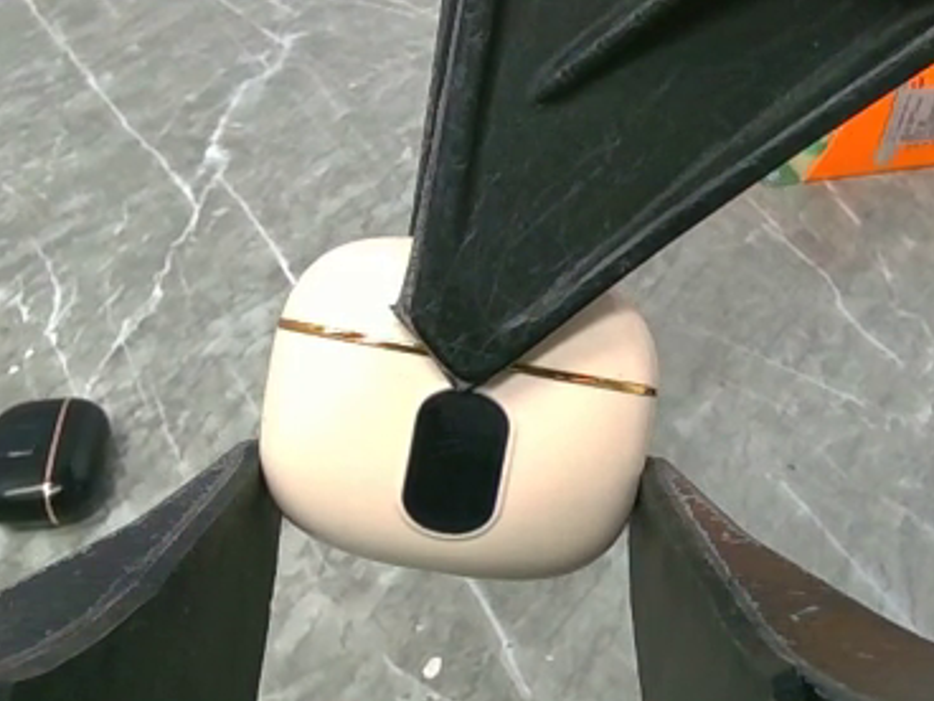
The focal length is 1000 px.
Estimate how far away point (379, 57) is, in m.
0.623
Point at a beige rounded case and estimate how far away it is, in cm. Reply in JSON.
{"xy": [453, 410], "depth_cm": 12.5}
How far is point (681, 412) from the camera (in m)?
0.405
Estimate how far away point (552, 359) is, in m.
0.126
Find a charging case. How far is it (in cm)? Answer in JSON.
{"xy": [41, 463], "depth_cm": 35.1}
